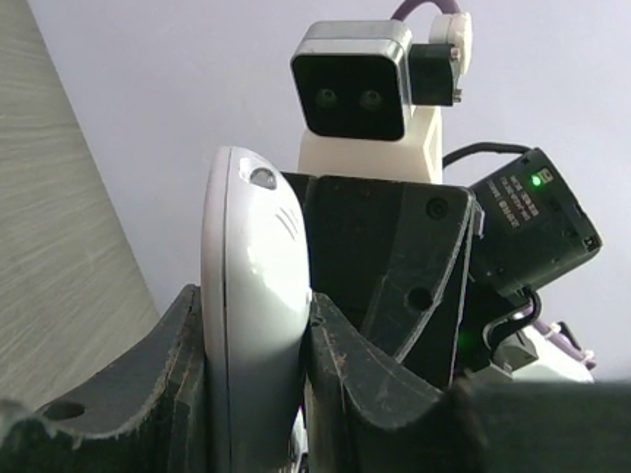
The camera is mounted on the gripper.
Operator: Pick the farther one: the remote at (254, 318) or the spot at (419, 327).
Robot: That would be the spot at (419, 327).
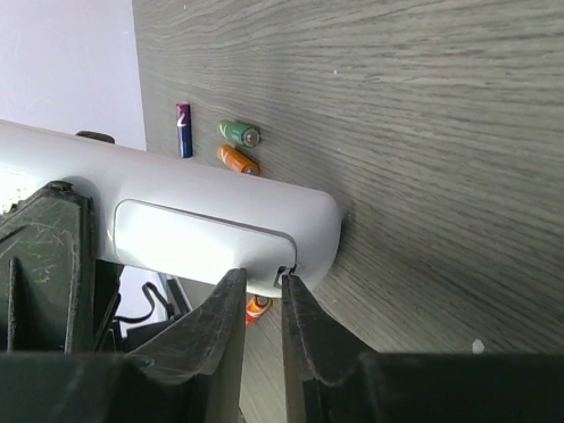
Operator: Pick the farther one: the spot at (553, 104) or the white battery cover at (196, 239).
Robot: That would be the white battery cover at (196, 239).
